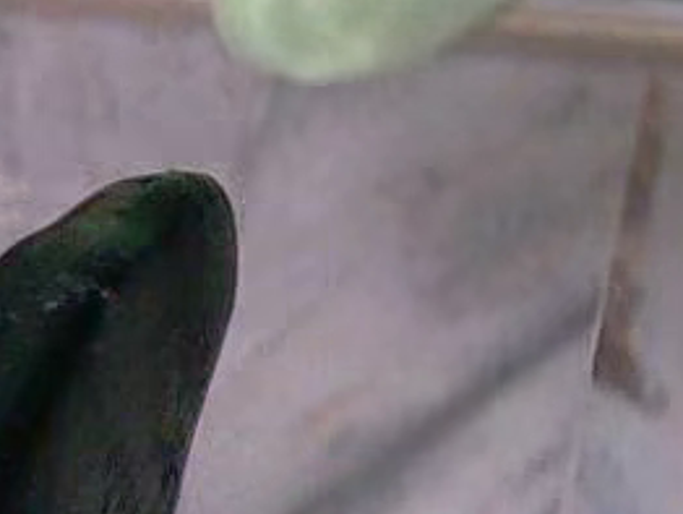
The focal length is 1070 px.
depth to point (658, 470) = 27 inches
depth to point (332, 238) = 31 inches
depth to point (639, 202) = 27 inches
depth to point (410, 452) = 30 inches
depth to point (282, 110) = 32 inches
